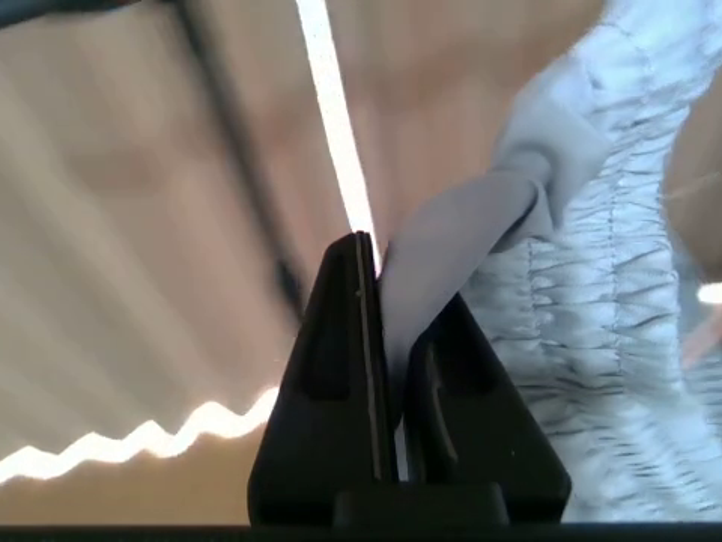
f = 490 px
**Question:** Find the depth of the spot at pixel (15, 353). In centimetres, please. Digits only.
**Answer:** 94.4

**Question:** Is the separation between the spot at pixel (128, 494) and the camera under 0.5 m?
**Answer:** nope

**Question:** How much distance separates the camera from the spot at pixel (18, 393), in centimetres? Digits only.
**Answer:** 104.7

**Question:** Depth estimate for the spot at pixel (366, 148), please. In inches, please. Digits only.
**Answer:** 29.0

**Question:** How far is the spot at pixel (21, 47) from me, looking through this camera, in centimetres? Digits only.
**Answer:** 56.1

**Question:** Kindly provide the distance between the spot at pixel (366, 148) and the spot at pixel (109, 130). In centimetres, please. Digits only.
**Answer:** 36.3

